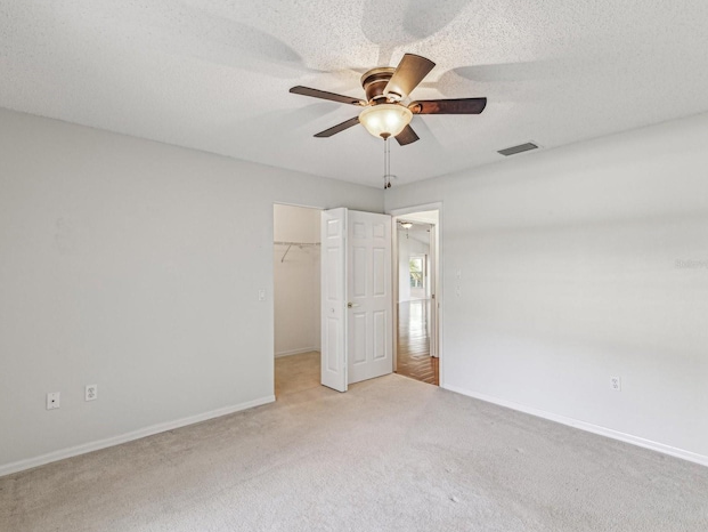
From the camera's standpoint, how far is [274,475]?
2477 millimetres

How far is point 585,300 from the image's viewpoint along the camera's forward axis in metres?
3.21

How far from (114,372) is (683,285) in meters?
4.46

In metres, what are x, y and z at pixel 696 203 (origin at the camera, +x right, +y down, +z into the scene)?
(2.51, -0.46, 2.68)

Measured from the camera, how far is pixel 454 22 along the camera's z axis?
5.50 feet

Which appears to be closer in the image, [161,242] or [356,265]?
[161,242]

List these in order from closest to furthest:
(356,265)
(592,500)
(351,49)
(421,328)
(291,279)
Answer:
(351,49), (592,500), (356,265), (291,279), (421,328)

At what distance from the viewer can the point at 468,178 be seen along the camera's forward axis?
4.10 m

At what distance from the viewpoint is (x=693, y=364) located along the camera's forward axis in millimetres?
2672

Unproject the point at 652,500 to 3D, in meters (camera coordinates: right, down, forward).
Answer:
(1.81, 1.42, 2.23)

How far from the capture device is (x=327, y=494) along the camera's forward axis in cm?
227

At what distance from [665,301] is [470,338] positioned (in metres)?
1.75

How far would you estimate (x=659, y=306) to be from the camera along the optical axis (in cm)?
282

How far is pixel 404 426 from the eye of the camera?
3252mm

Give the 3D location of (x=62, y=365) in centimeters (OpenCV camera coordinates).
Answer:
(-219, 75, 274)

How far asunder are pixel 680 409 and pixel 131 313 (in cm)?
435

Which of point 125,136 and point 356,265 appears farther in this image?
point 356,265

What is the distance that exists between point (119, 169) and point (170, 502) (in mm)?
2503

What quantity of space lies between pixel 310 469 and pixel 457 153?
3.00 meters

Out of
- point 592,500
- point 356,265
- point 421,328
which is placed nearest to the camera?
point 592,500

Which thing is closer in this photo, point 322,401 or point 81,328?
point 81,328

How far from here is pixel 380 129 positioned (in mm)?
2028

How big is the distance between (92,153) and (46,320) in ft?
4.33
